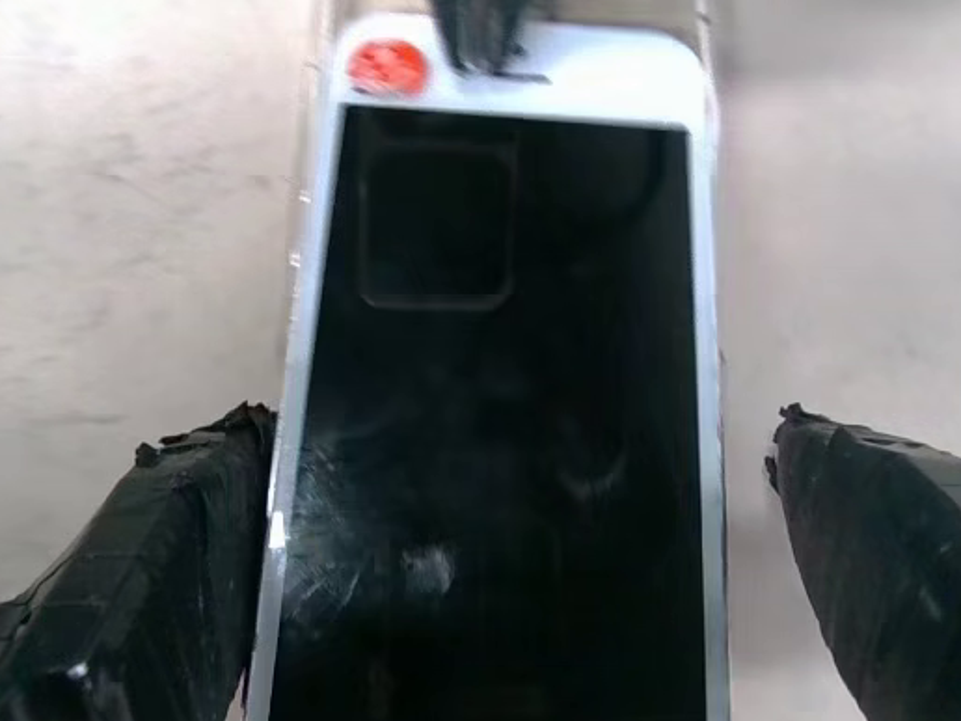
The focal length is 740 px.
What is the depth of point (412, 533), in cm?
8.9
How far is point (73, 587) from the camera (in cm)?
6.1
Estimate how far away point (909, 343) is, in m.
0.118
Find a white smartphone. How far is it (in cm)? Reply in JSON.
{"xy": [494, 652], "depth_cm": 8.6}
